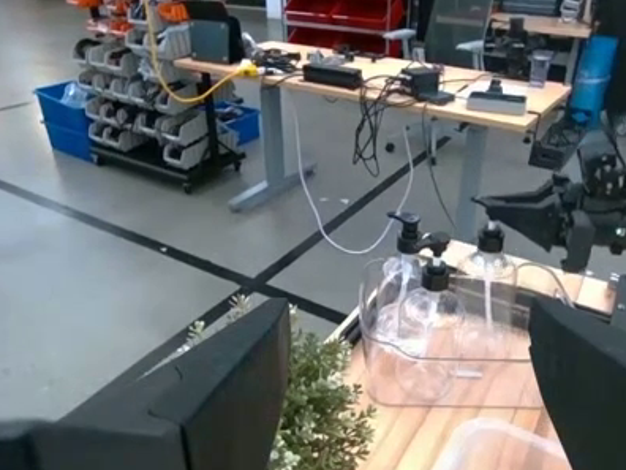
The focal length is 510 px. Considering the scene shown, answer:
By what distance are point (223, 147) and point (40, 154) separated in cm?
134.0

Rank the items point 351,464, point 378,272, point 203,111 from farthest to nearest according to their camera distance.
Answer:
point 203,111 → point 378,272 → point 351,464

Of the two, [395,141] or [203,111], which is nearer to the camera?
[203,111]

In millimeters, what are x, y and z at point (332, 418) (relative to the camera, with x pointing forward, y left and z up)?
(399, -16, -143)

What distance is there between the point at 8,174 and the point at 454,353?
3521mm

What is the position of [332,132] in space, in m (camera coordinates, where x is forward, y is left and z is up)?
(3.974, -0.161, 0.795)

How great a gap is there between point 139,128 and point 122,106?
21.7cm

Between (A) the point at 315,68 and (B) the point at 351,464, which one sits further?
(A) the point at 315,68

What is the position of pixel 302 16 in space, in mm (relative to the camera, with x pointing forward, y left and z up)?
(5097, 92, 2161)

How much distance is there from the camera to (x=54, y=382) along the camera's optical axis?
1.851 metres

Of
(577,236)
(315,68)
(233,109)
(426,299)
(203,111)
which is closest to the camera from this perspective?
(577,236)

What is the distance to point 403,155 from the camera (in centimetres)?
358.7

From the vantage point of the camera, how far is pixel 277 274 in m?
2.380

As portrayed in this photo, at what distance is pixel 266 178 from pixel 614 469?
3226 millimetres

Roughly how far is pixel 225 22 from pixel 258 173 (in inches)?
42.81

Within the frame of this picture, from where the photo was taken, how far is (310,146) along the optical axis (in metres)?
3.735

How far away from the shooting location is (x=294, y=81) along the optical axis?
89.75 inches

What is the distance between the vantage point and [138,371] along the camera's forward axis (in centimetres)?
187.8

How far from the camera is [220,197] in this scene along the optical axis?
10.164 ft

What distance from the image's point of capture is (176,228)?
277.0cm

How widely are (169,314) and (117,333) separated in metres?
0.204

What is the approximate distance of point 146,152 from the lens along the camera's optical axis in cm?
330.0
